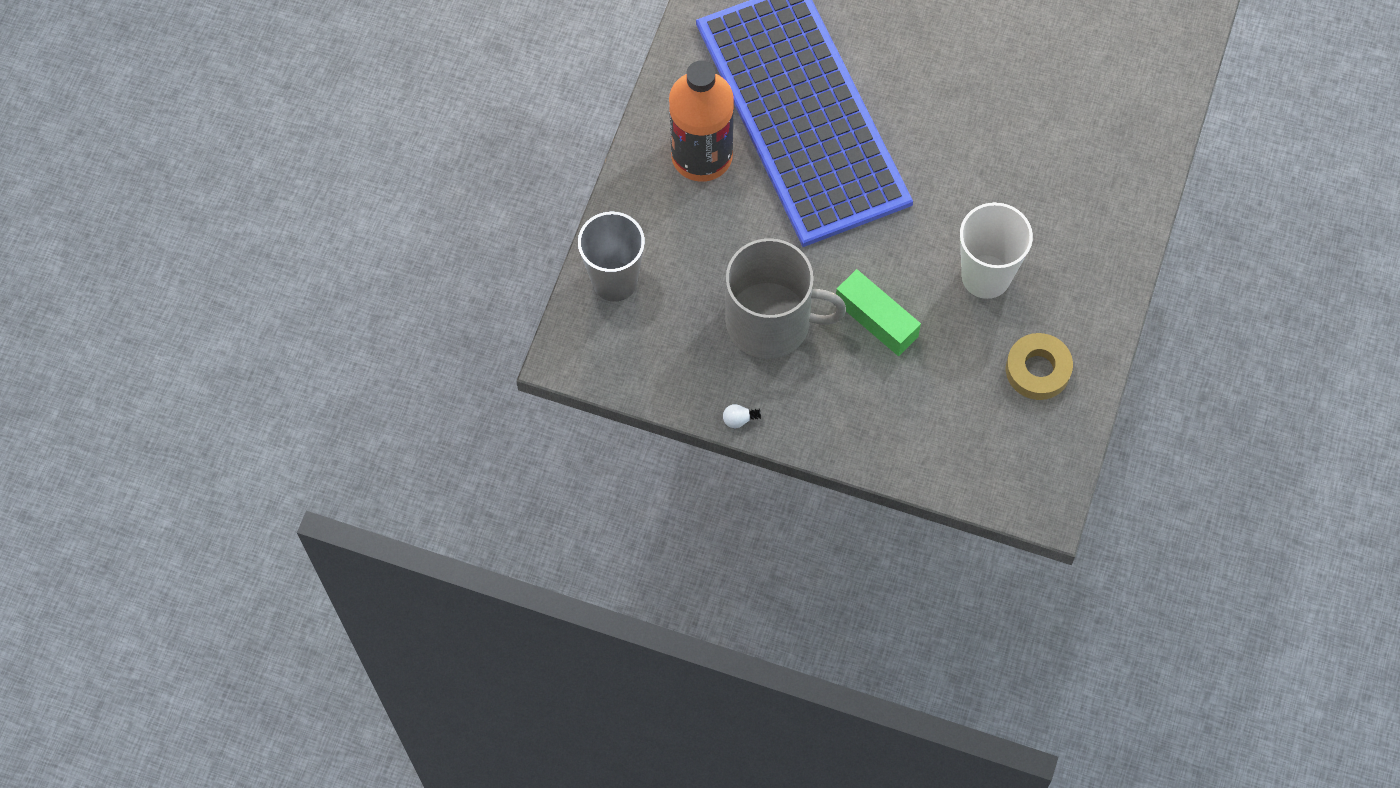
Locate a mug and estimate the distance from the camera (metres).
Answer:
[773,299], 2.552 metres

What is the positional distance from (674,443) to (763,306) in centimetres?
62.7

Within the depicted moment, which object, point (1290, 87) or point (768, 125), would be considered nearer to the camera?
point (768, 125)

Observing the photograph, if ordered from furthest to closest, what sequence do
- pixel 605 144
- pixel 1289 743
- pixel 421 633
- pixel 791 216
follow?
1. pixel 605 144
2. pixel 1289 743
3. pixel 791 216
4. pixel 421 633

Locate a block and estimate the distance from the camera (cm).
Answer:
(878, 313), 251.1 cm

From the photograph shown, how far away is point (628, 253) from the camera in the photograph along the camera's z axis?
254.5 cm

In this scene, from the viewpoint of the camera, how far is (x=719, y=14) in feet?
8.774

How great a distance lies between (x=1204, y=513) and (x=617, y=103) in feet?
3.224

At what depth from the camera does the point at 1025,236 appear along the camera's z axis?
248.8cm

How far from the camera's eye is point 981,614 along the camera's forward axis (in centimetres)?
305.5

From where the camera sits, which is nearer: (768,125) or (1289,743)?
(768,125)

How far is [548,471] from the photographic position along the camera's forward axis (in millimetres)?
3133

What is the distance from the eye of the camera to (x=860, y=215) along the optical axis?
257.8cm

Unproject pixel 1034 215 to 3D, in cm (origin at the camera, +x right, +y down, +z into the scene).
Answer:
(36.3, -19.4, 259.2)

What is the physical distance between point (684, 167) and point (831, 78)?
19.8 centimetres

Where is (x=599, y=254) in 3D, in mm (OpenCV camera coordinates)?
(-107, -149, 2546)

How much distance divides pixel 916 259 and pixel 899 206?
61 mm

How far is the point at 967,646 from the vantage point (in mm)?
3039

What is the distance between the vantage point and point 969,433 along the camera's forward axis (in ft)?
8.190
